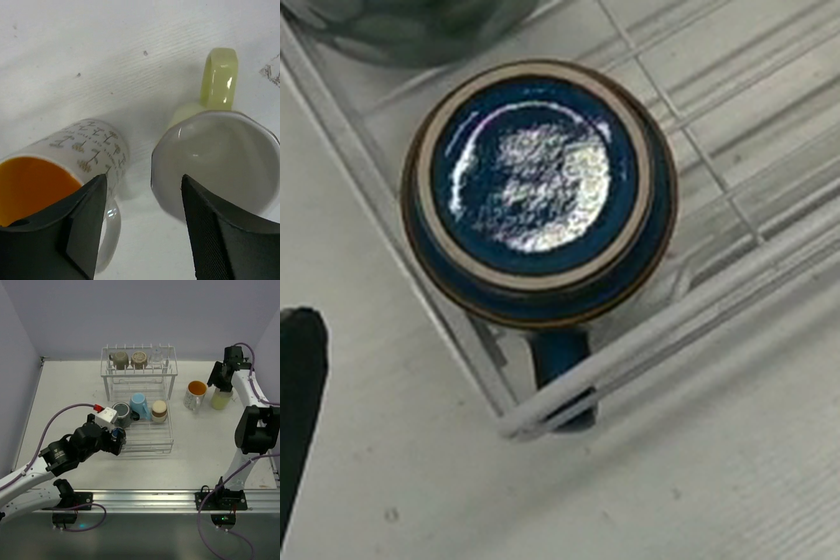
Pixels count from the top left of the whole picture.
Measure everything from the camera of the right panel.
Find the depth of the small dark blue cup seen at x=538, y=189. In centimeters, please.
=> ~21.4 centimeters
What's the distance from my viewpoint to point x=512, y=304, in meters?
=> ~0.221 meters
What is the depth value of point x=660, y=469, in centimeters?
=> ~32.9 centimeters
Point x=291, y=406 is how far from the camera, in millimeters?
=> ~141 millimeters
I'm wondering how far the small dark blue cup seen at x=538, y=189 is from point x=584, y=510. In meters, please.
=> ~0.149 meters
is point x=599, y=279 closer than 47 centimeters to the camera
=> Yes
